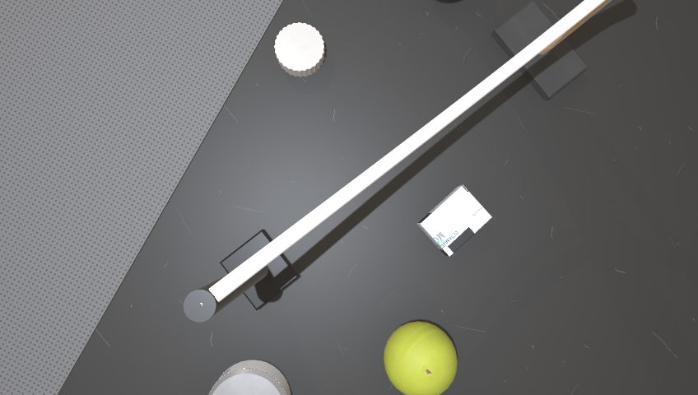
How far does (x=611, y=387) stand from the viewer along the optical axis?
474mm

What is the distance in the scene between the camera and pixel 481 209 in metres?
0.46

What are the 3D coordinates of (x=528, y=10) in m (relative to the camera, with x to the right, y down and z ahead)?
(0.206, -0.216, 0.482)

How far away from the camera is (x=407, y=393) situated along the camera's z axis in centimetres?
41.3

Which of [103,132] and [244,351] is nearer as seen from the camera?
[244,351]

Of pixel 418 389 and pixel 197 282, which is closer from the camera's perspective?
pixel 418 389

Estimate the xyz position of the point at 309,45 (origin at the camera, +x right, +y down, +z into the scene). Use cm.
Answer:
(-4.4, -17.0, 46.8)

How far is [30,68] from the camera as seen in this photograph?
42.58 inches

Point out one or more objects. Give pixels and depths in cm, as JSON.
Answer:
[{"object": "cap", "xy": [300, 49], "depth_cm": 46.7}, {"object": "box", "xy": [454, 220], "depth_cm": 45.9}]

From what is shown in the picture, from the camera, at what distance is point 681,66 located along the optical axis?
500 mm

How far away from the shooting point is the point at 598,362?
475 millimetres

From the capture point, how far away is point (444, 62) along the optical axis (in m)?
0.49

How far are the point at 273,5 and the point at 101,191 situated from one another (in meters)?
0.66

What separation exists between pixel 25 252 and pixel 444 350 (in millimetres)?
1113

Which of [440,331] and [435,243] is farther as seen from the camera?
[435,243]

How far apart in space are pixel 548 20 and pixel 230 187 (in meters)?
0.41

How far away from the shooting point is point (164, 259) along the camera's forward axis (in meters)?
0.47

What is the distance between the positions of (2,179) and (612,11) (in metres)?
1.33
